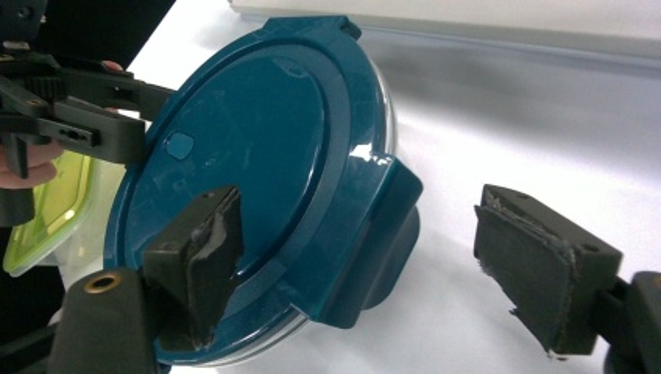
Q: How far does the camera sit from the spot at pixel column 583, row 91 (millimetres)?
A: 141
Q: Depth comparison between the spot at pixel column 211, row 114 and the spot at pixel column 67, row 282: which is farther?
A: spot at pixel column 67, row 282
Q: please estimate depth for the spot at pixel column 513, row 47
[millimetres]
A: 163
Q: What's the z-distance of the spot at pixel column 323, row 170 from the camera (millimetres)?
A: 108
Q: Checking: how far is the spot at pixel column 597, row 284 from my camera right now (millimetres)?
A: 63
Q: how far away is the spot at pixel column 279, row 184 from the camera in this shot
[millimetres]
A: 114
